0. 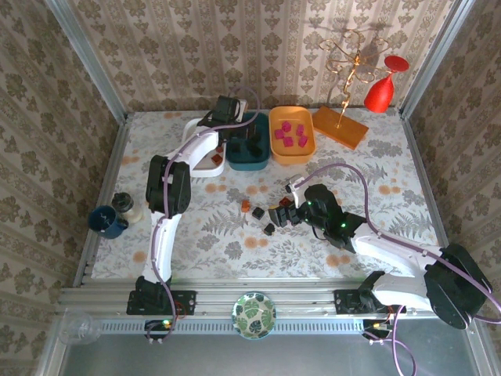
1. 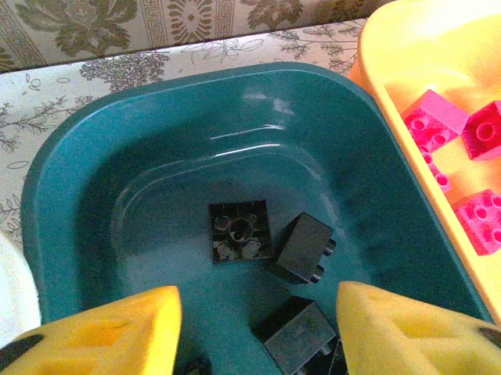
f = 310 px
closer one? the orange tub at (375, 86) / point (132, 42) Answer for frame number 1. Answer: the orange tub at (375, 86)
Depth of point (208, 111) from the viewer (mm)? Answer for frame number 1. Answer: 159 millimetres
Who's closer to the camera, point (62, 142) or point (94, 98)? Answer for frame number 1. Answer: point (62, 142)
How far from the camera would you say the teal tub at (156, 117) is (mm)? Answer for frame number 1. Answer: 148 millimetres
